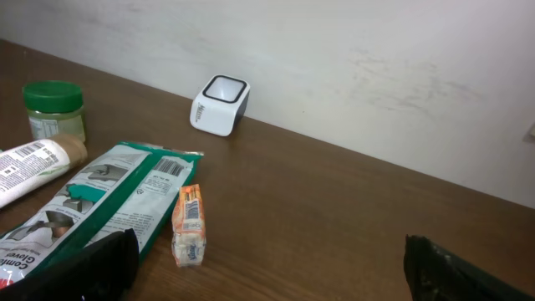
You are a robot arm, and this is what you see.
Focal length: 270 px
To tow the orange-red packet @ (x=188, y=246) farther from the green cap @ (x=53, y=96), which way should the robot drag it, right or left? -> right
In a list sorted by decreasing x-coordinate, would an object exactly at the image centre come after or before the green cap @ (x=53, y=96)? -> before
